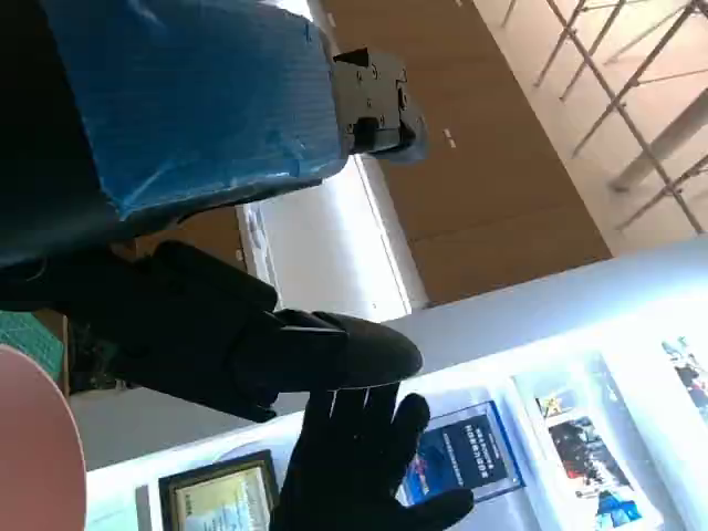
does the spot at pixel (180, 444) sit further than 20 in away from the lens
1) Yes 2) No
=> 1
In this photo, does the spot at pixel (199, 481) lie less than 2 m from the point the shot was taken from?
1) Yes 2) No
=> 1
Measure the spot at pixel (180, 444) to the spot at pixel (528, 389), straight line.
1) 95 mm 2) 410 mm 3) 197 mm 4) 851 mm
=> 4
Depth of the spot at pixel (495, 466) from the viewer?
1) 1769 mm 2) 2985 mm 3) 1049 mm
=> 3
